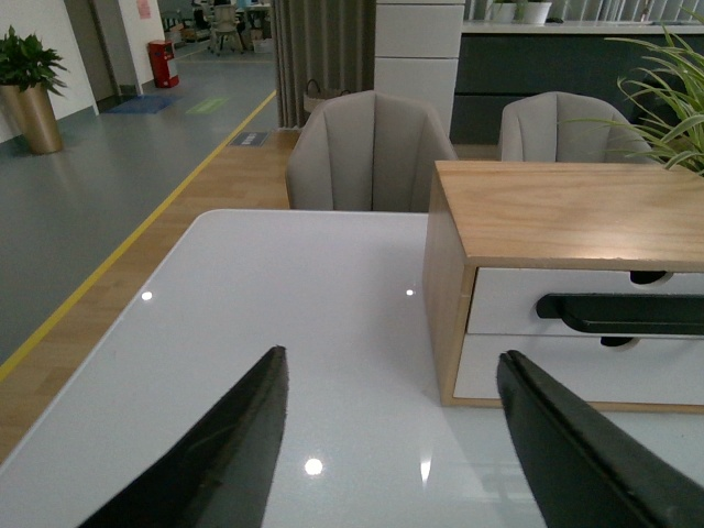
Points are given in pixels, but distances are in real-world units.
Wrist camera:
Operator: How far are pixel column 532, row 263 and pixel column 400, row 498 from each other? A rough figure will do.
Robot: about 0.26 m
Operator: does the cabinet at column 550, row 210 sit closer to the lens than pixel column 595, row 487 does
It may not be in the frame, in which case answer "can't see it".
Robot: no
